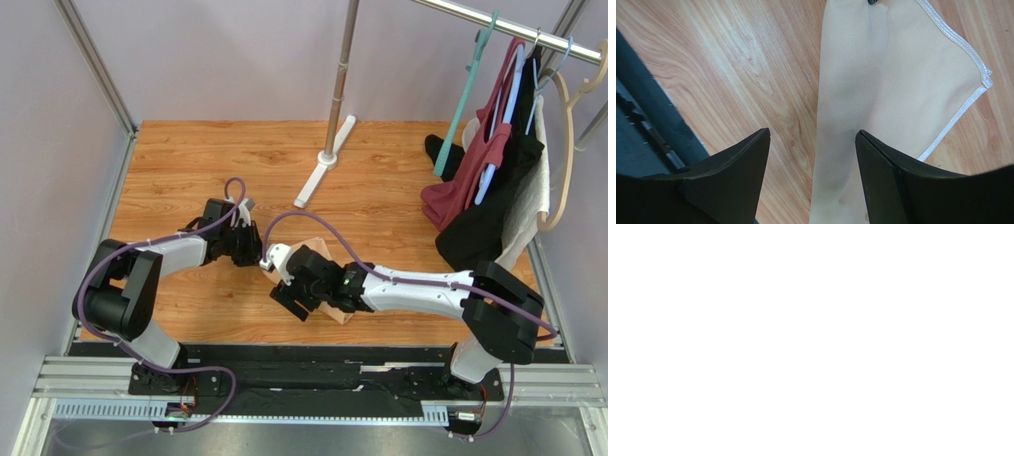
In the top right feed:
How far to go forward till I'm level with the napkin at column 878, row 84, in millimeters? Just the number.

60

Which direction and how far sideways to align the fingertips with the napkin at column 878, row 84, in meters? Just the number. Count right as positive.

0.063

